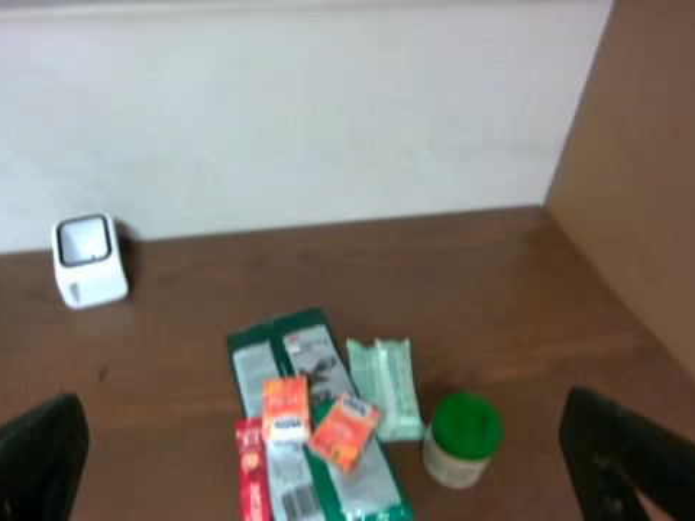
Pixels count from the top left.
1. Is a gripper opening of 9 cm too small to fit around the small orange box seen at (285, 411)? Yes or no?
no
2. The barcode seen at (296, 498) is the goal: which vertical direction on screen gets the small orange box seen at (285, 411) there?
down
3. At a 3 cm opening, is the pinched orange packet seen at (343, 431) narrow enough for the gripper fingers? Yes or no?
no
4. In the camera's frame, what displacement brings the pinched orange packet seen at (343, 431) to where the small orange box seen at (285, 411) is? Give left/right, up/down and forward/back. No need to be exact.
6 cm to the left, 1 cm up, 2 cm forward
